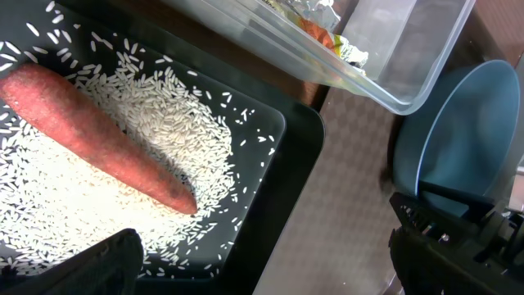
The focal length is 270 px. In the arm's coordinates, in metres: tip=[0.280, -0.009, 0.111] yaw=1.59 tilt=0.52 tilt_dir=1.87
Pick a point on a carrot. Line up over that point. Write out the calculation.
Carrot: pixel (46, 101)
Where the gripper would land: (184, 150)
Offset right in the picture ~ -0.068 m
Offset up in the picture ~ 0.042 m
Picture right, in the arm's axes = (cos(yaw), sin(yaw)) = (cos(1.59), sin(1.59)) = (-0.019, 1.000)
Picture up, in the arm's axes = (-sin(yaw), cos(yaw)) = (-1.000, -0.019)
Move = offset right * picture right + offset up * picture up = -0.068 * (-0.019, 1.000) + 0.042 * (-1.000, -0.019) = (-0.041, -0.069) m
Target = tip + move = (0.280, -0.009) + (-0.041, -0.069) = (0.239, -0.078) m
Distance to move = sqrt((-0.041)**2 + (-0.069)**2) = 0.080 m
Lined up already (within 0.02 m)? 0.080 >= 0.02, so no
